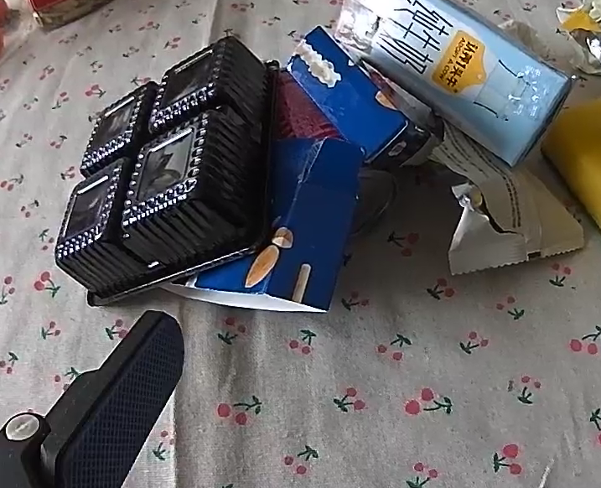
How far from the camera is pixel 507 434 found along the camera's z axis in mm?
191

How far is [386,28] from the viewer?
23.0 cm

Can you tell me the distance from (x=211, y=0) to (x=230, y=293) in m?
0.285

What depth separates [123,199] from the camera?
218 mm

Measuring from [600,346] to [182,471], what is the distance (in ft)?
0.627

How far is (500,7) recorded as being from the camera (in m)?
0.346

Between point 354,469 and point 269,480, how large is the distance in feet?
0.114

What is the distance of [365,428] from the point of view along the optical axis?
0.204m

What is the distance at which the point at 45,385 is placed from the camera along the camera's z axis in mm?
227

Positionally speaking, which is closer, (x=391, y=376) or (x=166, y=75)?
(x=391, y=376)

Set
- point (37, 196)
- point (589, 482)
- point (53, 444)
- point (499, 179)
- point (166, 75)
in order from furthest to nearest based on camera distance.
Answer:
point (37, 196) → point (166, 75) → point (499, 179) → point (589, 482) → point (53, 444)

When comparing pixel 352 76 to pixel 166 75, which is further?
pixel 166 75

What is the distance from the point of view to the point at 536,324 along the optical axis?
0.215m

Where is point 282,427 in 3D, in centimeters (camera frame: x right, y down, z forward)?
(-1.0, 7.7, 20.9)

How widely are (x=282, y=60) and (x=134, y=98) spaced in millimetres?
125

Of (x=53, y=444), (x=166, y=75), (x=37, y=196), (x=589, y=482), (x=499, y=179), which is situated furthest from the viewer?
(x=37, y=196)

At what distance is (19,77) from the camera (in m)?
0.366

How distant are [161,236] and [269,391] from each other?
8.0cm

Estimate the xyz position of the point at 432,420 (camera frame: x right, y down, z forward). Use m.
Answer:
(0.052, 0.075, 0.201)

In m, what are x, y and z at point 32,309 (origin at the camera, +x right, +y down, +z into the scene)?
(-0.146, 0.039, 0.251)

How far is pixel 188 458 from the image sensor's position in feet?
0.665

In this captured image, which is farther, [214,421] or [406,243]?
[406,243]

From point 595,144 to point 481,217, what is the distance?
0.080 metres
